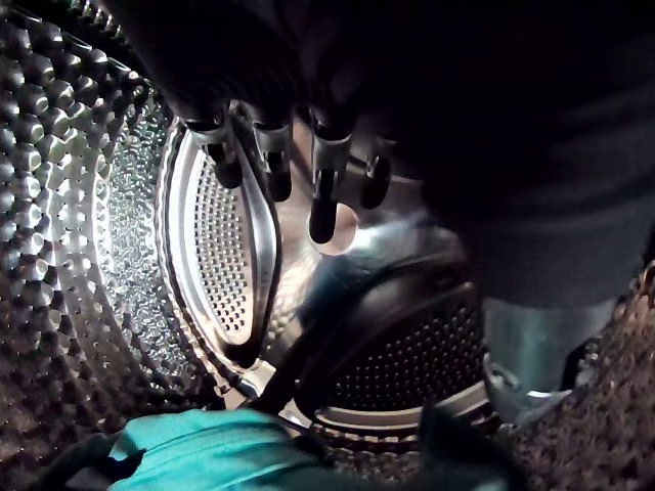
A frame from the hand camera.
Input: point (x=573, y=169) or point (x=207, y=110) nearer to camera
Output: point (x=573, y=169)
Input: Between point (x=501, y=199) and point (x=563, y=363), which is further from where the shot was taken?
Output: point (x=563, y=363)
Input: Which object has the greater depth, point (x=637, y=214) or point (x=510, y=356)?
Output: point (x=510, y=356)
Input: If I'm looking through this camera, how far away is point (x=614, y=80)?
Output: 0.043 m
